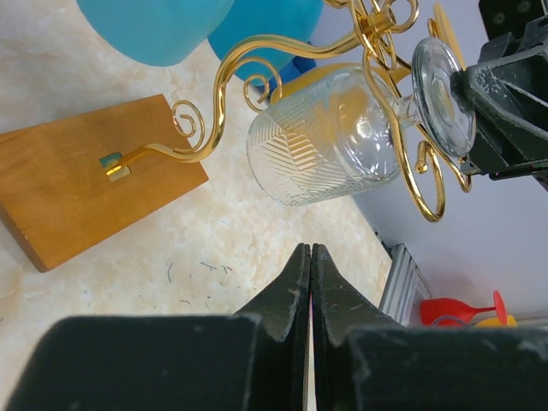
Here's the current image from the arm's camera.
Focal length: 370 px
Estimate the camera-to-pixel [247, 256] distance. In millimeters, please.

526

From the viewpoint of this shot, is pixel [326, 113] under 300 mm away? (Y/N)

Y

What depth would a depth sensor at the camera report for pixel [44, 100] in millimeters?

398

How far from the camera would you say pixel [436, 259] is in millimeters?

869

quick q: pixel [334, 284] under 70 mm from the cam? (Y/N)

N

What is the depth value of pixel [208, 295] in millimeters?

462

